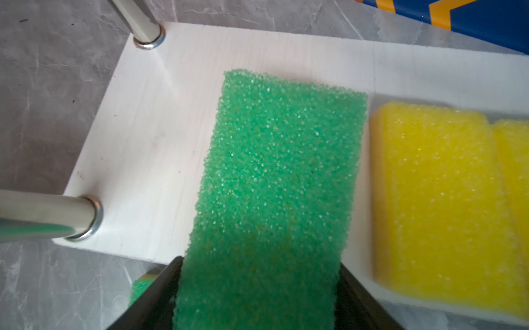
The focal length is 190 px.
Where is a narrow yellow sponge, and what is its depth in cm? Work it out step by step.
Location: (447, 244)
Edges: (445, 108), (452, 303)
Size in pixels = √((452 - 445)² + (303 - 108)²) = 195 px
Actual size ≈ 11.3 cm
Depth = focal length · actual size / size in pixels = 190 · 11.3 / 195 = 11.0 cm
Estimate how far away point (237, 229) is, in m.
0.08
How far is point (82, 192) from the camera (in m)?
0.14
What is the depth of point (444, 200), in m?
0.11
